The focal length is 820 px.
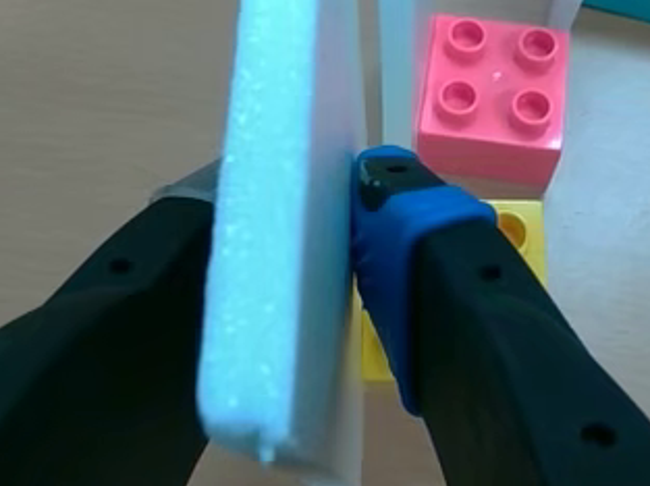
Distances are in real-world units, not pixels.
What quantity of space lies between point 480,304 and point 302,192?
0.073 ft

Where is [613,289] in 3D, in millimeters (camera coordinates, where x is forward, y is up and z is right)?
(187, -11, 68)

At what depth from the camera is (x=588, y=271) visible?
0.189 metres

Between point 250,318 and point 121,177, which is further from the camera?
point 121,177

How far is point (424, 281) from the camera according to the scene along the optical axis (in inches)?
3.81

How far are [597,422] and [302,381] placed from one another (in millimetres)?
25

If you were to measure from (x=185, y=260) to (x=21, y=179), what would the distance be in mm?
125

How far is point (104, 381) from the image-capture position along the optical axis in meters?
0.084

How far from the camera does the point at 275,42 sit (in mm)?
76

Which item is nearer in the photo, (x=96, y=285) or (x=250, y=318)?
(x=250, y=318)

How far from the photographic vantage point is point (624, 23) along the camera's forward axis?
20.9cm

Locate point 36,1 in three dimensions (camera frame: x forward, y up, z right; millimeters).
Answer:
(223, 66, -78)

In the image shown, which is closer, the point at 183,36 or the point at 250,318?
the point at 250,318

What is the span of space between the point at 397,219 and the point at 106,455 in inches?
1.63

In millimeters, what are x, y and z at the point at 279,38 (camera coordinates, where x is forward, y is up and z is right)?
(76, 19, -4)

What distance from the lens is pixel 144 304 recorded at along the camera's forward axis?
0.089 m

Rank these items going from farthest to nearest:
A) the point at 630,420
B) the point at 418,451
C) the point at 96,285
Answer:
the point at 418,451 > the point at 96,285 > the point at 630,420

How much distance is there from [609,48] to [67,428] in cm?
17.7

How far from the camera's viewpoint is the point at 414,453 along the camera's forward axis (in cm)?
17.9

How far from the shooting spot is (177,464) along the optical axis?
0.103 meters

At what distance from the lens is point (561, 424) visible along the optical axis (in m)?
0.065

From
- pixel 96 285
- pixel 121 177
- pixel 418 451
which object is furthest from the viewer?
pixel 121 177
